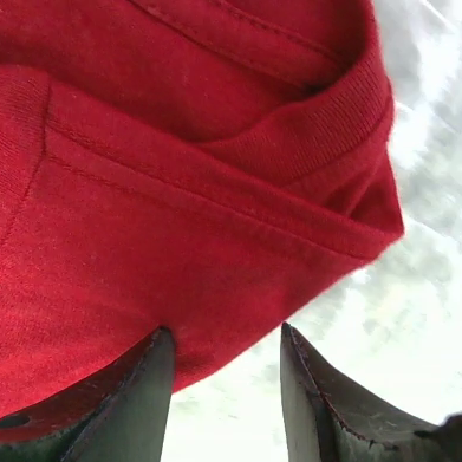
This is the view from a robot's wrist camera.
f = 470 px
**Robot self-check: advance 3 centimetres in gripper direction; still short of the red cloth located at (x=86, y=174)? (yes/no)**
no

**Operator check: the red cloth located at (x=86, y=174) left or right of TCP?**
It's left for the red cloth located at (x=86, y=174).

